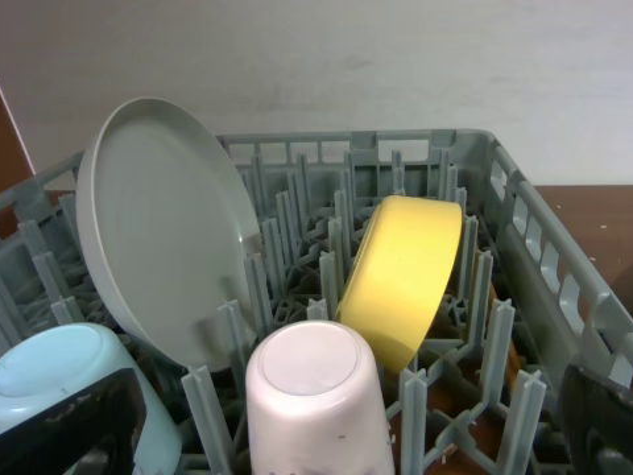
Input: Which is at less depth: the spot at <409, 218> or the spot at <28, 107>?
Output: The spot at <409, 218>
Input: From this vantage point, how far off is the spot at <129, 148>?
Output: About 267 mm
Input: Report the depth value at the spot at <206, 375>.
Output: About 213 mm
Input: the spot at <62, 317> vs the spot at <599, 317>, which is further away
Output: The spot at <62, 317>
